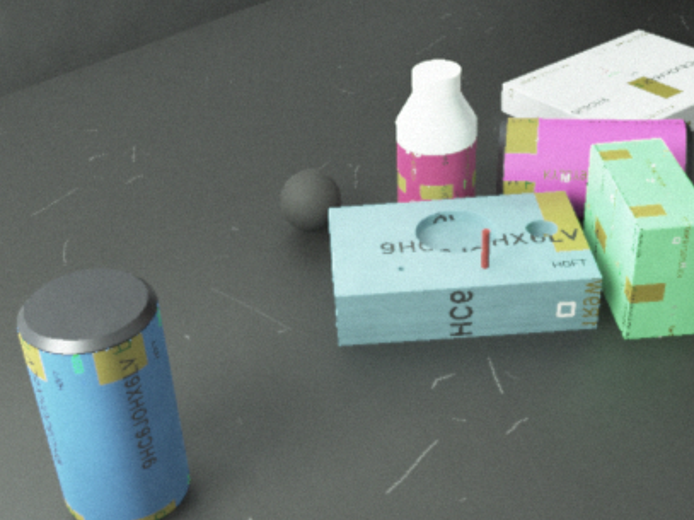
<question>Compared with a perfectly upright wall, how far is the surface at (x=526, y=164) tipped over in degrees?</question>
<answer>approximately 31°</answer>
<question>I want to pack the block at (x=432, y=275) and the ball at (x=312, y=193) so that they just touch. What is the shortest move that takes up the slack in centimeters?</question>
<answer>approximately 1.9 cm</answer>
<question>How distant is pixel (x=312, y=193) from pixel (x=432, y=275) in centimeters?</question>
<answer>approximately 13.0 cm</answer>
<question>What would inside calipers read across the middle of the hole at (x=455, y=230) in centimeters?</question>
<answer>approximately 5.1 cm</answer>
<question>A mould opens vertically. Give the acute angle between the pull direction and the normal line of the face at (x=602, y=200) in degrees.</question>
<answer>approximately 90°</answer>
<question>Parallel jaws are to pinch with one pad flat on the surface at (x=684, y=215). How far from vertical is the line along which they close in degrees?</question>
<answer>approximately 1°</answer>
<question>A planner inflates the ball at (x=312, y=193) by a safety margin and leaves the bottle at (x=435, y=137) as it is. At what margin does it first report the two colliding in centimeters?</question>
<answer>approximately 3.9 cm</answer>
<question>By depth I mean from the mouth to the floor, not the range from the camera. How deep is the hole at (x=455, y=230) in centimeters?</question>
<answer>approximately 0.8 cm</answer>
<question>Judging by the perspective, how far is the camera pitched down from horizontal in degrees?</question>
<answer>approximately 33°</answer>
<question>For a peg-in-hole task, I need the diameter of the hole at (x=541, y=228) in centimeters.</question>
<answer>approximately 2.0 cm</answer>
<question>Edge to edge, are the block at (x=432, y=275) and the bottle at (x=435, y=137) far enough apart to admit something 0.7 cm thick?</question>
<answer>no</answer>
